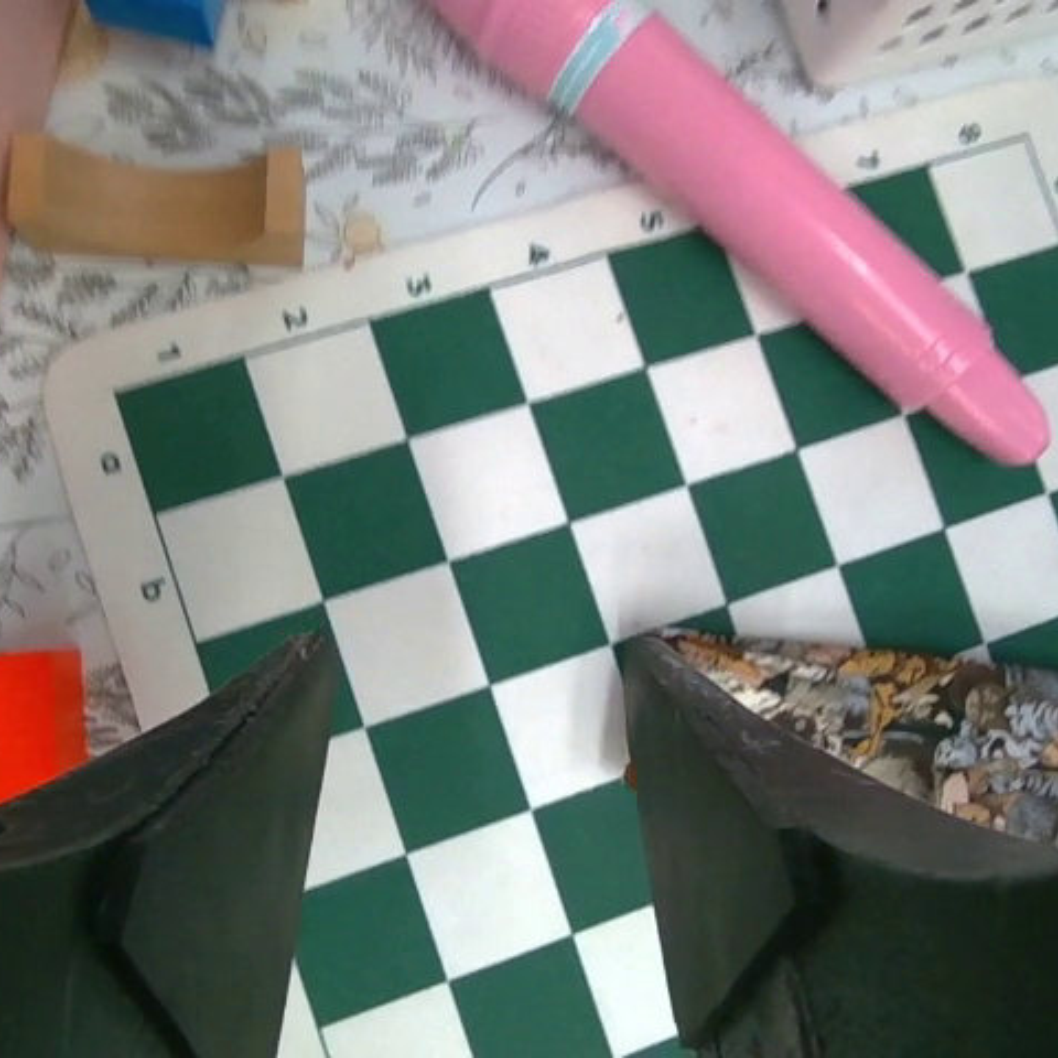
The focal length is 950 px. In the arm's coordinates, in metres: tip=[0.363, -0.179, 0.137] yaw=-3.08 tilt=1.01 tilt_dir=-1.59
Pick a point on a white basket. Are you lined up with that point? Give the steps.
White basket: at (865, 49)
Where the gripper would land if it went straight down: (421, 658)
Gap right in the image ≈ 0.124 m
Gap up in the image ≈ 0.177 m
Image right, in the arm's axes = (cos(yaw), sin(yaw)) = (cos(-3.08), sin(-3.08)) = (-0.998, -0.062)
Image up, in the arm's axes = (-sin(yaw), cos(yaw)) = (0.062, -0.998)
Move = gap right × image right + gap up × image up = 0.124 × (-0.998, -0.062) + 0.177 × (0.062, -0.998) = (-0.113, -0.184) m
New position = tip + move = (0.363, -0.179) + (-0.113, -0.184) = (0.250, -0.363) m
Distance to move = √((-0.113)² + (-0.184)²) = 0.216 m
Lined up (within 0.02 m)? 0.216 ≥ 0.02, so no
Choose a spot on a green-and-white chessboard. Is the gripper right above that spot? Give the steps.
Green-and-white chessboard: at (494, 450)
Where the gripper would land if it went straight down: (421, 658)
Gap right in the image ≈ 0.020 m
Gap up in the image ≈ 0.060 m
Image right, in the arm's axes = (cos(yaw), sin(yaw)) = (cos(-3.08), sin(-3.08)) = (-0.998, -0.062)
Image up, in the arm's axes = (-sin(yaw), cos(yaw)) = (0.062, -0.998)
Move = gap right × image right + gap up × image up = 0.020 × (-0.998, -0.062) + 0.060 × (0.062, -0.998) = (-0.016, -0.061) m
New position = tip + move = (0.363, -0.179) + (-0.016, -0.061) = (0.347, -0.240) m
Distance to move = √((-0.016)² + (-0.061)²) = 0.063 m
Lined up (within 0.02 m)? 0.063 ≥ 0.02, so no
